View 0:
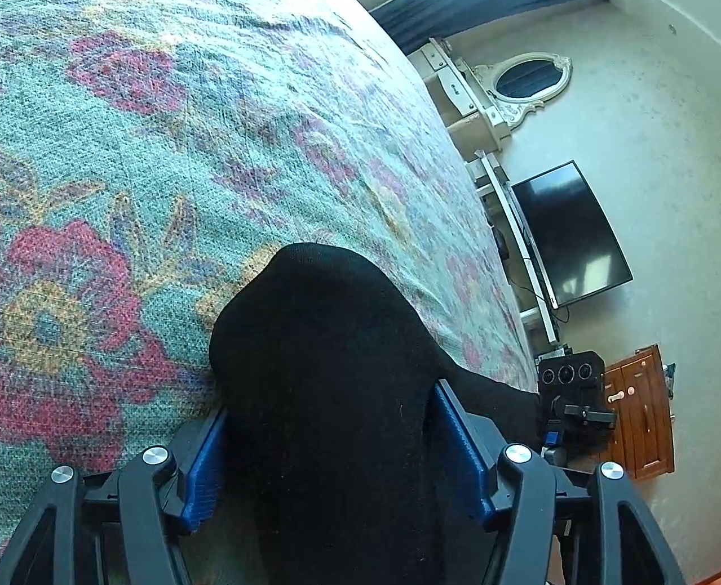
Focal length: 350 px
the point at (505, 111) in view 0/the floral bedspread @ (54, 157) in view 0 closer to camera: floral bedspread @ (54, 157) in view 0
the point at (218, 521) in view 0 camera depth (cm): 9
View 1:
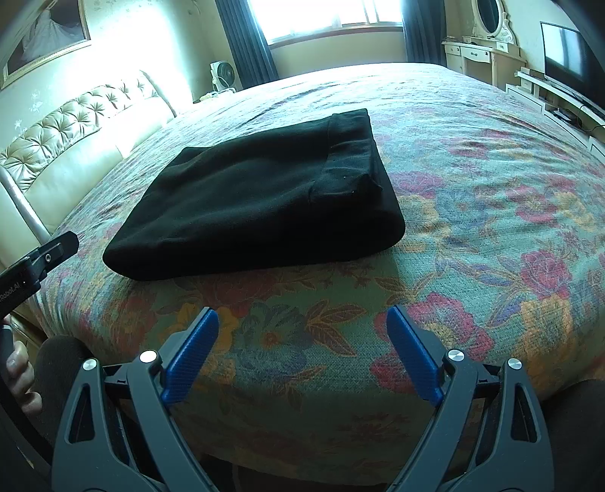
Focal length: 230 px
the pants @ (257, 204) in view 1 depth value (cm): 17
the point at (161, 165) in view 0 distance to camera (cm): 11
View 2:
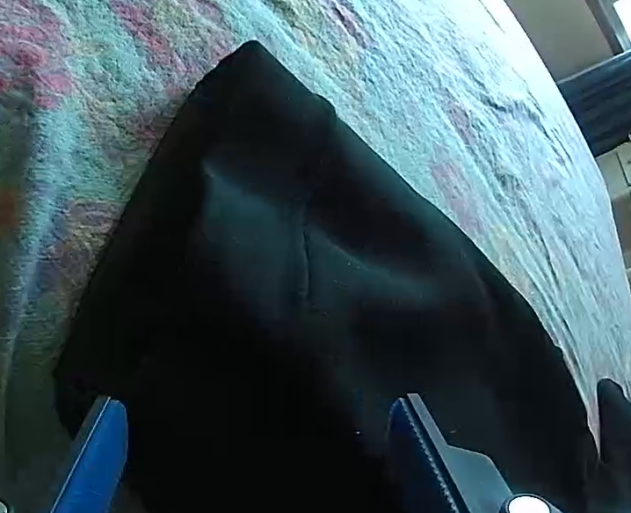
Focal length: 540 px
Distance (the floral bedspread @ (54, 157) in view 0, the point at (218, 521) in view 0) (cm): 13
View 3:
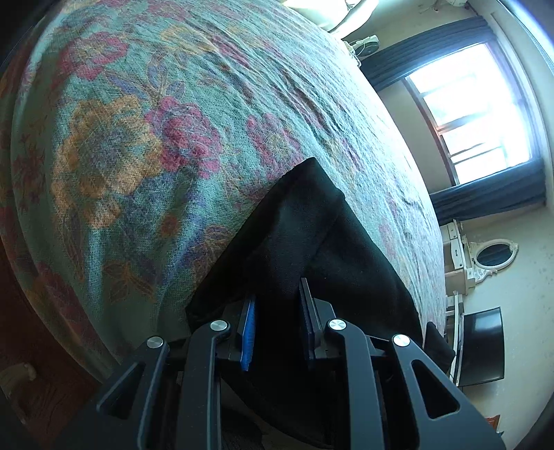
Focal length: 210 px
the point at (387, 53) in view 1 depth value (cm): 223
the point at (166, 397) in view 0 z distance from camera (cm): 9
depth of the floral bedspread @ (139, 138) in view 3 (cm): 10
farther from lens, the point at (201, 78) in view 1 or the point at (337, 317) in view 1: point at (201, 78) in view 1
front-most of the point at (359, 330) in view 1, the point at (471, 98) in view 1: point at (359, 330) in view 1
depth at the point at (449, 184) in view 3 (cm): 264
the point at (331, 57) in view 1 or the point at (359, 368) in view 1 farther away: point at (331, 57) in view 1
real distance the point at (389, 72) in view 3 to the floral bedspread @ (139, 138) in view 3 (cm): 338
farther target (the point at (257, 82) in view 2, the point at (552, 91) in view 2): point at (552, 91) in view 2
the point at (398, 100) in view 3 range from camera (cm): 239
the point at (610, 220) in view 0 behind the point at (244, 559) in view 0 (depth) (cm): 183
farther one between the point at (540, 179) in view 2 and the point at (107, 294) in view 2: point at (540, 179) in view 2
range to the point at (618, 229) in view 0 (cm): 187
